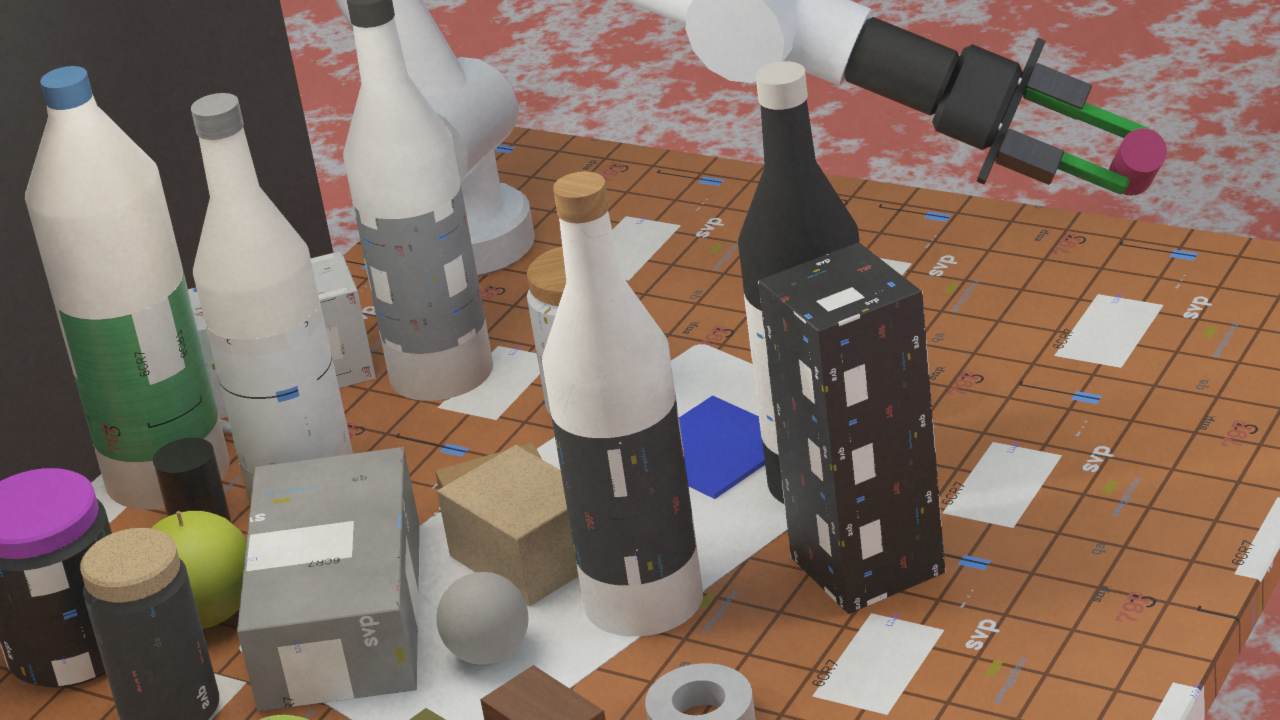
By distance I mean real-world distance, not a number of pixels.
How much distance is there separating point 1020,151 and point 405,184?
41.4cm

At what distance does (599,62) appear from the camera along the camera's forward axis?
387.0 centimetres

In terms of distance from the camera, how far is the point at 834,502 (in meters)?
1.692

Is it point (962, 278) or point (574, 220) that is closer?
point (574, 220)

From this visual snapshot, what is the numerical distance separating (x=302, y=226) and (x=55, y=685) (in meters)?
0.801

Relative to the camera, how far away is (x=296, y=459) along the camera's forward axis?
1861 mm

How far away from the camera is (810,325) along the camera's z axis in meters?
1.631

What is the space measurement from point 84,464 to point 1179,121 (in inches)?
67.89

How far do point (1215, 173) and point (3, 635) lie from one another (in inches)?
79.54

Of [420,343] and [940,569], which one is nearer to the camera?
[940,569]

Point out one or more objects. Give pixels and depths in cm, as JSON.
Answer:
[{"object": "jar", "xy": [48, 576], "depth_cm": 172.1}]

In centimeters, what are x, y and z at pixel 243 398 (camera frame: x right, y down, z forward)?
(-26.0, 2.5, 183.9)

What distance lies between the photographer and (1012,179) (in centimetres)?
345.8

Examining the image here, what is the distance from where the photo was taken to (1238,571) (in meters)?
1.724

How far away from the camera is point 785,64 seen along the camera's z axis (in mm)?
1707

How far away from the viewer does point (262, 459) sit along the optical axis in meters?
1.864

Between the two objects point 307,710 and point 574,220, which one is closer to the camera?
point 574,220

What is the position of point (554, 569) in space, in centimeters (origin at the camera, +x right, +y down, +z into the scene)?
(-5.4, 13.3, 178.4)
